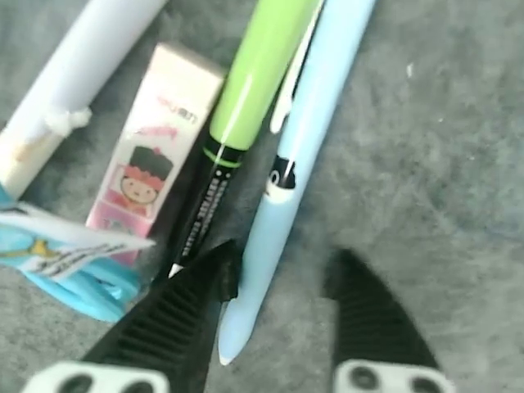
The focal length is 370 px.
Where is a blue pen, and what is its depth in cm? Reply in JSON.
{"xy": [303, 147], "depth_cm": 9.7}
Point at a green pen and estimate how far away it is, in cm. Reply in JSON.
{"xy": [255, 74], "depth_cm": 8.6}
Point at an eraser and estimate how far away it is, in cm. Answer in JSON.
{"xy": [151, 156], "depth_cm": 8.9}
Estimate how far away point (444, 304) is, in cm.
12.5
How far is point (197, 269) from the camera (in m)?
0.106
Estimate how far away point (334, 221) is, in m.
0.112
